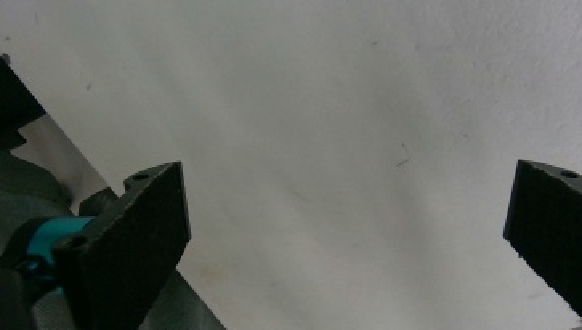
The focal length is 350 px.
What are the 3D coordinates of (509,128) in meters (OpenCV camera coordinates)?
(0.074, -0.012, 0.114)

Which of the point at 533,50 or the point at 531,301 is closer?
the point at 533,50

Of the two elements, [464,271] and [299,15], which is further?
[464,271]

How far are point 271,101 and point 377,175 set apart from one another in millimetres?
45

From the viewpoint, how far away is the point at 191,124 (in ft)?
0.391

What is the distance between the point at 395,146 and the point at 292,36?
5.0 centimetres

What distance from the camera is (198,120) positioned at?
119 mm

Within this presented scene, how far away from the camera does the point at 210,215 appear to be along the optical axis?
0.430ft

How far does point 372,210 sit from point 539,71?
0.234 ft

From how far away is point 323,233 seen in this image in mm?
131

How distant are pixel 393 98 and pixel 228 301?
103 millimetres

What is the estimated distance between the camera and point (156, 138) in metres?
0.122

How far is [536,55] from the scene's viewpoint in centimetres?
10.5

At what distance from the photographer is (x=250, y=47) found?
11.0 cm

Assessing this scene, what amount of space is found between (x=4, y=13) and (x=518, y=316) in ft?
0.707

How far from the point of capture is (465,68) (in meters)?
0.108

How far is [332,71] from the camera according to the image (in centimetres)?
11.1

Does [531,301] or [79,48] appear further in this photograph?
[531,301]

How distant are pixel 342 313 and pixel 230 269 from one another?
50 millimetres

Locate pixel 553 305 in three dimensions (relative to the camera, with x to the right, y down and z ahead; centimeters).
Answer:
(10.8, 5.8, 13.7)

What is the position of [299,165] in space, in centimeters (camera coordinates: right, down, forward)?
(0.3, 0.0, 12.2)
